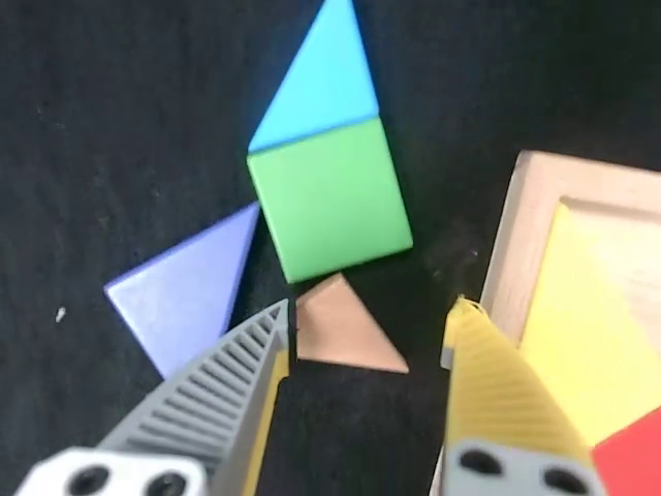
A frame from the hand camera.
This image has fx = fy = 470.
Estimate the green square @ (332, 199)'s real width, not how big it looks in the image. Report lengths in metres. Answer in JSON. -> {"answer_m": 0.034}
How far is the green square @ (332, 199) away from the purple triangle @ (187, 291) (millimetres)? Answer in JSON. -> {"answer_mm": 44}
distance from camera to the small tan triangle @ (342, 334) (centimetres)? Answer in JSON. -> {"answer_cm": 12.4}
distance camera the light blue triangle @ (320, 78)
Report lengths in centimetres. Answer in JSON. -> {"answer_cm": 11.0}
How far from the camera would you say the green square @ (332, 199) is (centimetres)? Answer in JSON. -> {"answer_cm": 11.6}
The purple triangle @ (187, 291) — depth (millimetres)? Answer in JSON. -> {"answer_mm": 121}
